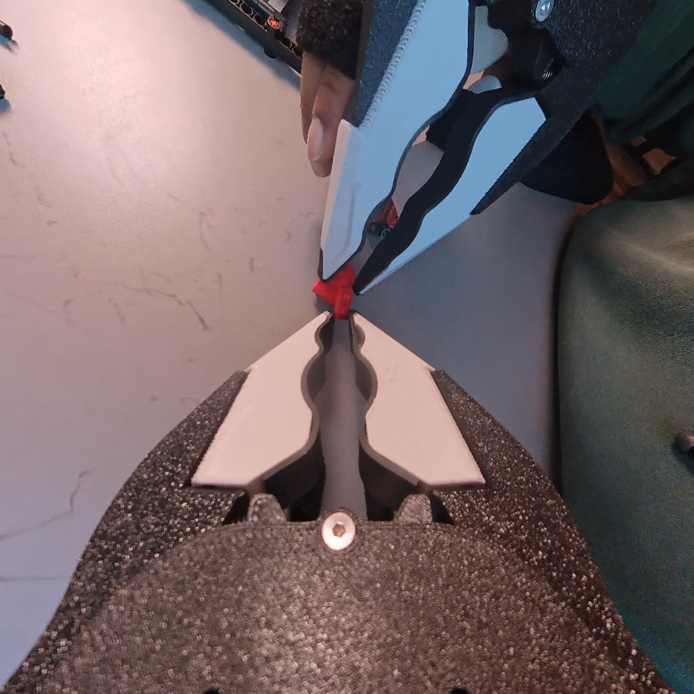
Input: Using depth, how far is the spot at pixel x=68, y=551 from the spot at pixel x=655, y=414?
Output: 293 mm
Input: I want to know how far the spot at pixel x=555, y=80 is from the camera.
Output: 103 mm
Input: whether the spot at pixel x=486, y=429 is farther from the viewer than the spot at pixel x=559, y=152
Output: No
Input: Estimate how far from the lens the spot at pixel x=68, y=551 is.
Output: 99 mm
